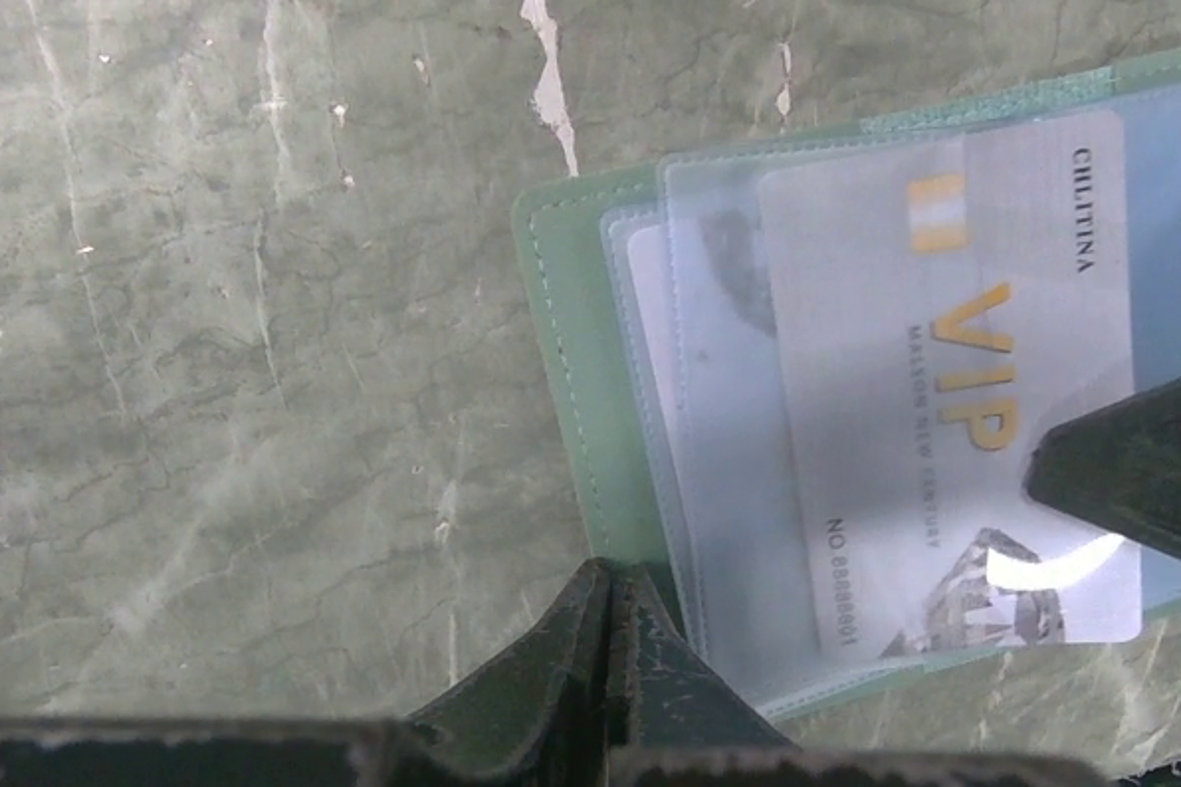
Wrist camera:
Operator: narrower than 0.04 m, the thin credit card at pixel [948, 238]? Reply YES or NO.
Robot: NO.
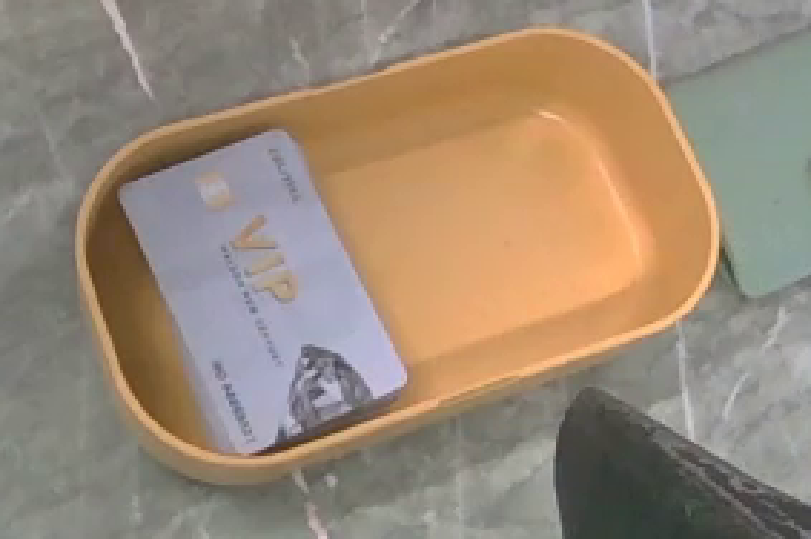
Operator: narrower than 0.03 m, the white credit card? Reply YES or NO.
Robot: NO.
